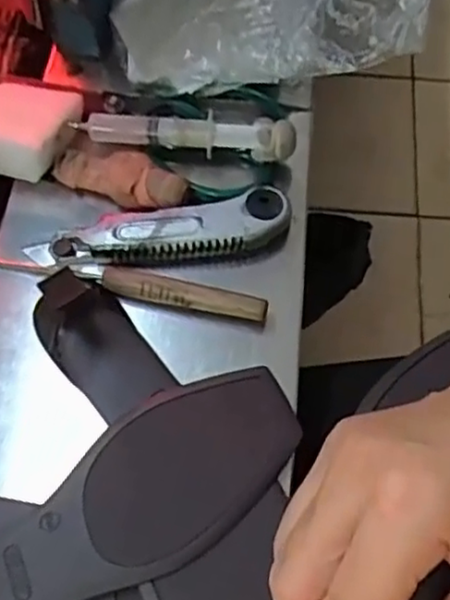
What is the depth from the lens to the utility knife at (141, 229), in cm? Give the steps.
Edges: (28, 258), (291, 206)
Actual span parallel to the image plane ≈ 16.7 cm
Apparent span = √((291 − 28)² + (258 − 206)²) = 268 px
Focal length ≈ 680 px
Depth = focal length × actual span ÷ apparent span = 680 × 16.7 ÷ 268 = 42.4 cm
